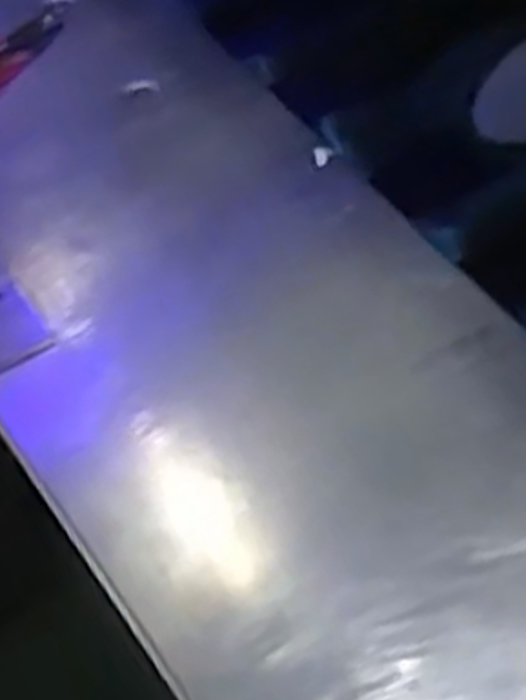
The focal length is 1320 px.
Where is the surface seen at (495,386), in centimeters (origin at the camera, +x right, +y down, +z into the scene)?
(10.9, 1.7, 61.7)

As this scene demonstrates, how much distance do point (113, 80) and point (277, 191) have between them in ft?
0.430

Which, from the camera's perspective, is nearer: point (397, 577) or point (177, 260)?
point (397, 577)

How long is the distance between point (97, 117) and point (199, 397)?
8.14 inches

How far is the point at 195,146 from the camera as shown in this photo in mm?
739

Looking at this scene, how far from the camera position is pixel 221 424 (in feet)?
2.029

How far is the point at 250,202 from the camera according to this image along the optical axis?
70.6cm

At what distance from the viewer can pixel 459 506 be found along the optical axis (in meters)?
0.579

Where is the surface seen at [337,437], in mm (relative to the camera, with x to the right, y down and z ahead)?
(34, 40, 611)

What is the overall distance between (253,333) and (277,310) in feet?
0.061

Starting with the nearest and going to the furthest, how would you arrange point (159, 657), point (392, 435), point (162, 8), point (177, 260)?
point (159, 657)
point (392, 435)
point (177, 260)
point (162, 8)

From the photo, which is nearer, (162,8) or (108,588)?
(108,588)

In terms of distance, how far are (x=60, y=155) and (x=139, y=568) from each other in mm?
261

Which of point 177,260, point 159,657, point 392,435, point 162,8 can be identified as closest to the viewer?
point 159,657

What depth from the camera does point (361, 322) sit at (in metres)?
0.650

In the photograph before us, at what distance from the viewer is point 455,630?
0.542m

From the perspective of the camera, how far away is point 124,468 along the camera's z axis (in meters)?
0.605

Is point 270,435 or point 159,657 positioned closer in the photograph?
point 159,657

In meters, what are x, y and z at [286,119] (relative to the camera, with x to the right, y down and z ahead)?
(0.014, -0.132, 0.752)

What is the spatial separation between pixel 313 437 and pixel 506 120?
27.7cm

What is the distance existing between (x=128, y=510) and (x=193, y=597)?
0.171 feet

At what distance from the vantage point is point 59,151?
2.406 ft

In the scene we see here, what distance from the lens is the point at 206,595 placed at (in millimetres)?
567
